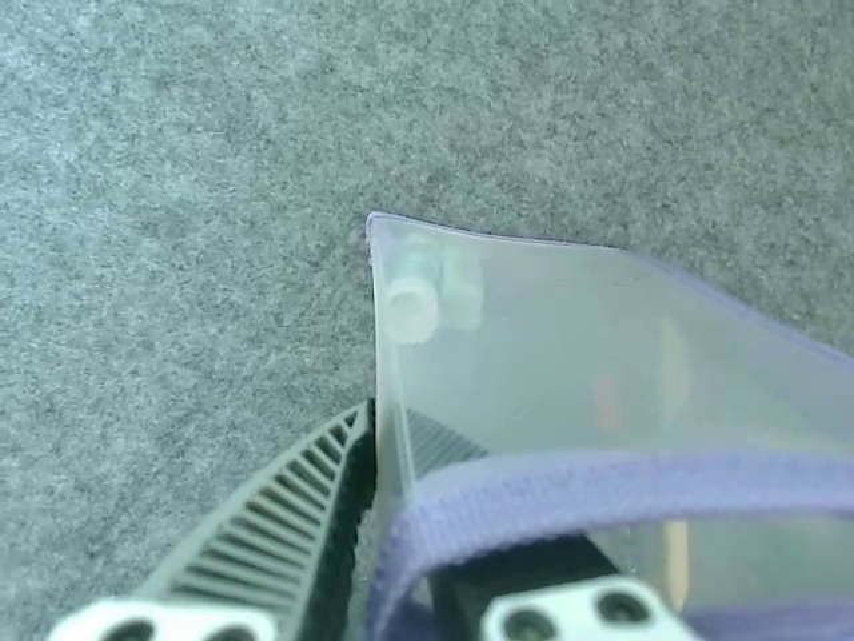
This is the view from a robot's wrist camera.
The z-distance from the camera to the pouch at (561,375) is 10.6 in.
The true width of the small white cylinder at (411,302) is 0.8 in.
